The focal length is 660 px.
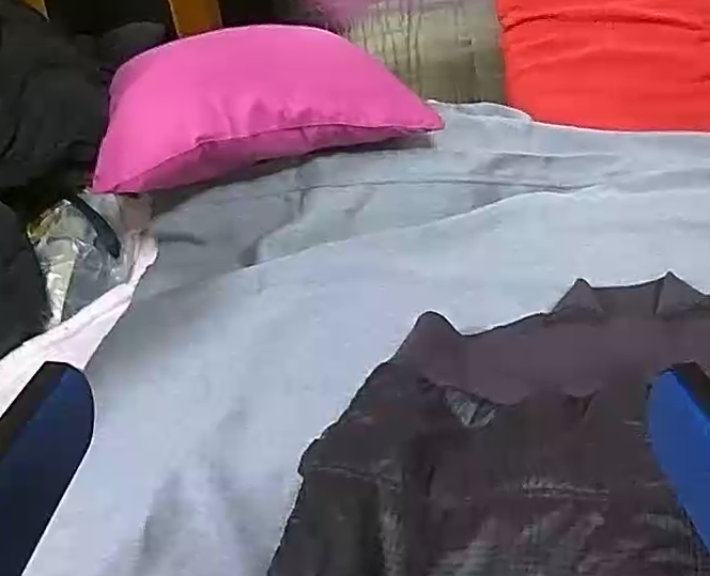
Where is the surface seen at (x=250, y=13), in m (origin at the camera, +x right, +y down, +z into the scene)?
(-0.193, -0.494, 1.107)

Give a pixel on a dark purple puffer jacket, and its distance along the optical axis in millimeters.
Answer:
(541, 513), 350 millimeters

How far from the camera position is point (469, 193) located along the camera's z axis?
2.467 feet

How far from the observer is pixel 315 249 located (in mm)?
743

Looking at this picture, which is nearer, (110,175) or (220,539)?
(220,539)

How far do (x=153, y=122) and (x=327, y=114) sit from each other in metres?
0.19

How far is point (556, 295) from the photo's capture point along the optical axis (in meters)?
0.59

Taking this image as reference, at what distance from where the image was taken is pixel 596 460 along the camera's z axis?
0.37 m

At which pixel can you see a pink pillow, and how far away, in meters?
(252,102), 0.693 meters

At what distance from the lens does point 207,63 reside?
713 millimetres

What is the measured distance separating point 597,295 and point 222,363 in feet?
1.15

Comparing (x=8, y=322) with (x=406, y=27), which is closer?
(x=8, y=322)

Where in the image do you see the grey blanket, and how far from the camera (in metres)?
(199, 406), 0.568 metres

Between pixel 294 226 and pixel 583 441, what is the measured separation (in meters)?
0.47

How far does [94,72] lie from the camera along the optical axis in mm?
775

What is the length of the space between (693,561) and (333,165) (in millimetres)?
598

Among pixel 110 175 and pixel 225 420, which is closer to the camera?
pixel 225 420

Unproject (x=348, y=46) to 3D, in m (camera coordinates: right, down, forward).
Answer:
(-0.010, -0.317, 0.825)

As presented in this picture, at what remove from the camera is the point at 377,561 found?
35.2 cm

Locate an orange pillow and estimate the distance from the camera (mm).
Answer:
[616,27], 901 mm

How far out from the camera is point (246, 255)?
762 millimetres
